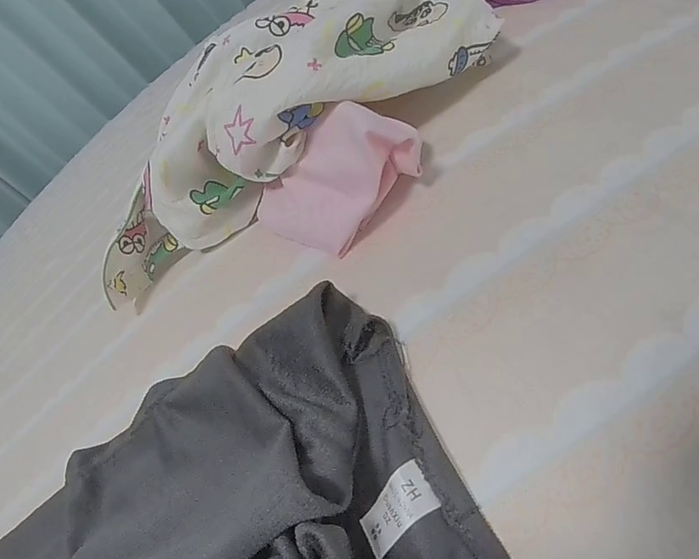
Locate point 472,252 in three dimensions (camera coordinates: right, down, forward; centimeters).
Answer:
(5.5, -1.3, 19.8)

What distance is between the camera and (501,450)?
136mm

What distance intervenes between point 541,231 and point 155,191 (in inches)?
9.08

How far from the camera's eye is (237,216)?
299 millimetres

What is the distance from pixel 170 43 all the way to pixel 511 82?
1.406 metres

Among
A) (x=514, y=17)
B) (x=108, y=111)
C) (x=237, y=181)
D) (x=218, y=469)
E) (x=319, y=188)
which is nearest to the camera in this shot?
(x=218, y=469)

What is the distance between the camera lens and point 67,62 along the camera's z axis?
122.0 cm

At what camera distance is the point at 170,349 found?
26.6 centimetres

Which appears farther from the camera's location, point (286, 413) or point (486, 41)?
point (486, 41)

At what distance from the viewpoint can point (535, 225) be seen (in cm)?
19.1

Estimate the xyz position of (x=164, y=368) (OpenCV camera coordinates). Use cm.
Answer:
(-11.5, 5.2, 25.6)

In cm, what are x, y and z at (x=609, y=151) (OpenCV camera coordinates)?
(12.3, -6.6, 19.8)

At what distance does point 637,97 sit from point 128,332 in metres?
0.361

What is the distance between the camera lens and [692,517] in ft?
0.312

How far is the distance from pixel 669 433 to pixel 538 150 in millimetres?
153

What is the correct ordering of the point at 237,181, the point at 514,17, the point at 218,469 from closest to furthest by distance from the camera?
the point at 218,469 → the point at 237,181 → the point at 514,17

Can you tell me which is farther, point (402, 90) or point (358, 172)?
point (402, 90)

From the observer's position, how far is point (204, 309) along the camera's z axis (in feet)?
0.896

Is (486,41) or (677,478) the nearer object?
(677,478)

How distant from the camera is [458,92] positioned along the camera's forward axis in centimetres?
29.0

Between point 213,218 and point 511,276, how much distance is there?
0.641 ft

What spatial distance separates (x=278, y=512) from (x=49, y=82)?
1619 millimetres

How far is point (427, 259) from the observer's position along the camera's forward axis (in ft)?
0.683
